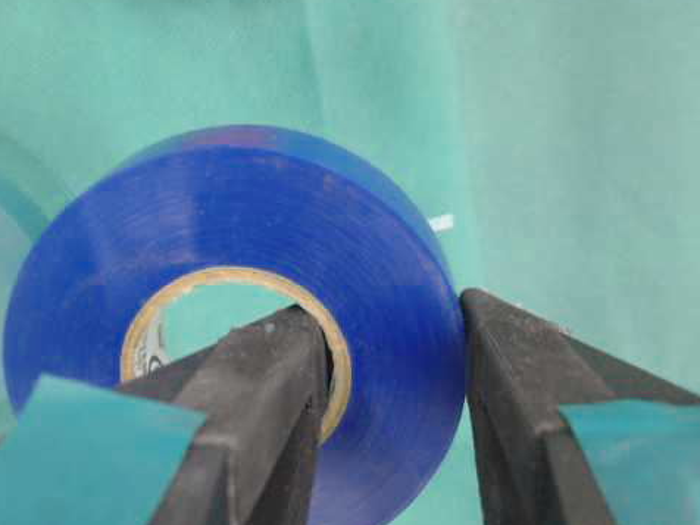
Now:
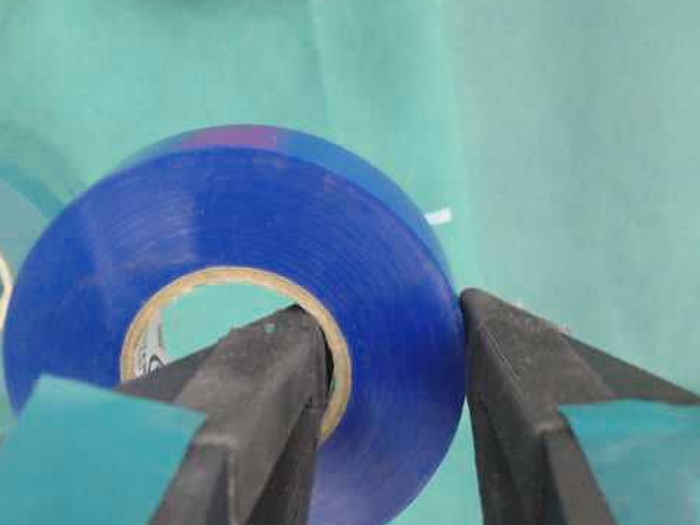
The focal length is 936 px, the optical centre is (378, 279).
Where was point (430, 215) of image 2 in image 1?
[430, 216]
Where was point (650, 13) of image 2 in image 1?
[667, 6]
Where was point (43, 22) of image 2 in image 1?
[15, 14]
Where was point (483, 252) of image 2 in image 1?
[486, 258]
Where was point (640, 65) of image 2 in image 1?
[655, 61]
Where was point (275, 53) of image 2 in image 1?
[266, 48]
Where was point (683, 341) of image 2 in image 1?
[695, 351]
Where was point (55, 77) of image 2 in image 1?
[29, 72]
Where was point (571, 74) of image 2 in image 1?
[582, 70]
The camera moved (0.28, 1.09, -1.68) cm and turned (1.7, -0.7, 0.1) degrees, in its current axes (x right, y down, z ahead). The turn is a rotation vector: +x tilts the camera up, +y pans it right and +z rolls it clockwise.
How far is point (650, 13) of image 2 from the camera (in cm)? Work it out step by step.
Match in image 1: (667, 6)
Lens distortion: small
With the camera's turn undone = (667, 6) rotated by (-1.7, 0.7, -0.1) degrees = (677, 34)
Disparity in x = 677 - 650 = 27 px
Pixels from centre = 677 - 378 = 299 px
Depth = (focal length * move right - pixels from centre * move ahead) / disparity = (936 * 0.28 - 299 * (-1.68)) / 27 = (262.08 - (-502.32)) / 27 = 764.4 / 27 = 28.3 cm
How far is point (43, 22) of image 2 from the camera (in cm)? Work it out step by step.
Match in image 1: (15, 14)
Lens distortion: small
With the camera's turn undone = (15, 14) rotated by (-1.7, 0.7, -0.1) degrees = (30, 46)
Disparity in y = 46 - 22 = 24 px
Pixels from centre = 46 - 279 = -233 px
Depth = (focal length * move down - pixels from centre * move ahead) / disparity = (936 * 1.09 - (-233) * (-1.68)) / 24 = (1020.24 - 391.44) / 24 = 628.8 / 24 = 26.2 cm
